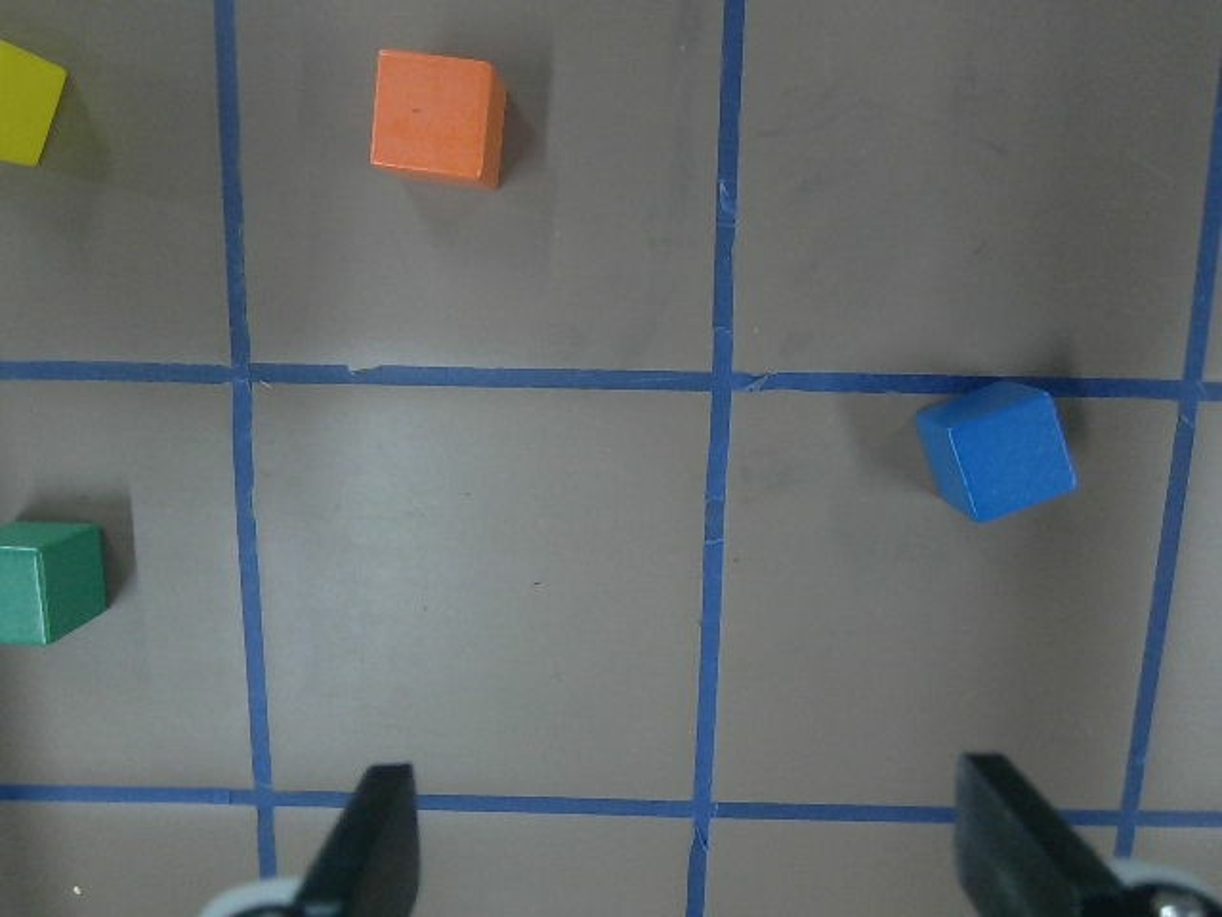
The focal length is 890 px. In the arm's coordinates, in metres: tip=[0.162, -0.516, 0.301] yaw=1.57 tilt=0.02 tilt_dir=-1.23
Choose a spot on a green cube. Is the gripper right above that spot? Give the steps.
Green cube: pixel (52, 581)
Where the gripper would land: (649, 501)
Gap right in the picture ≈ -0.291 m
Gap up in the picture ≈ -0.028 m
Picture right, in the arm's axes = (cos(yaw), sin(yaw)) = (cos(1.57), sin(1.57)) = (0.001, 1.000)
Picture up, in the arm's axes = (-sin(yaw), cos(yaw)) = (-1.000, 0.001)
Move = gap right × picture right + gap up × picture up = -0.291 × (0.001, 1.000) + (-0.028) × (-1.000, 0.001) = (0.028, -0.291) m
New position = tip + move = (0.162, -0.516) + (0.028, -0.291) = (0.190, -0.807) m
Length of the move = √(0.028² + (-0.291)²) = 0.292 m
Lined up (within 0.02 m)? 0.292 ≥ 0.02, so no
